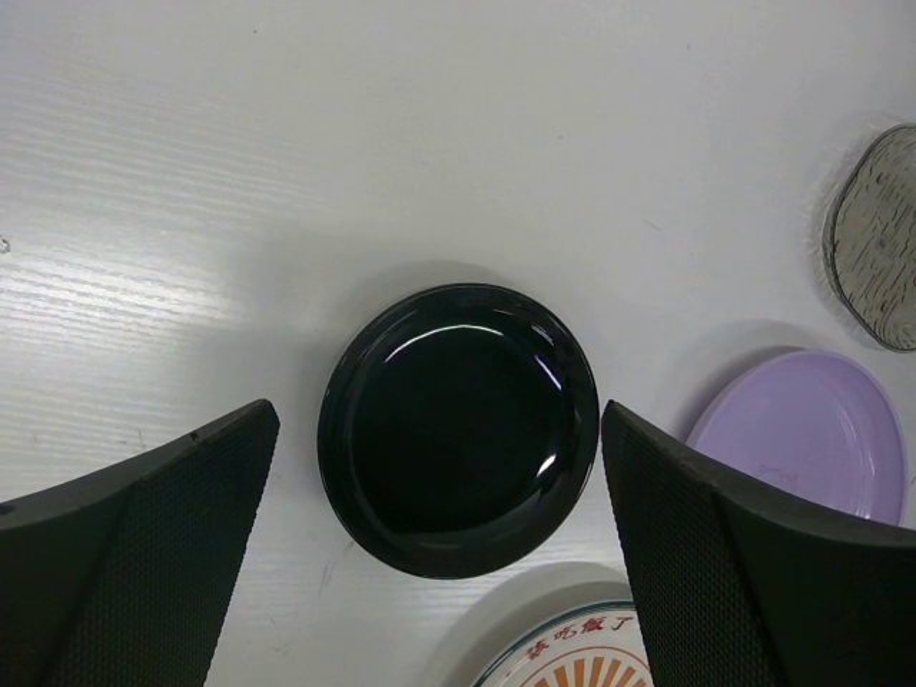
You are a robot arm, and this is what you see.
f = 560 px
From the viewpoint of someone looking out from the camera, is the lavender plate at pixel (802, 430) on their left or right? Format: JSON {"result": "right"}
Is there more horizontal room between the smoky dish at pixel (876, 236) and the right edge of the photo than between it and the left edge? Format: JSON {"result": "no"}
Would shoving the lavender plate at pixel (802, 430) leftward bring it closer to the middle of the picture? Format: JSON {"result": "yes"}
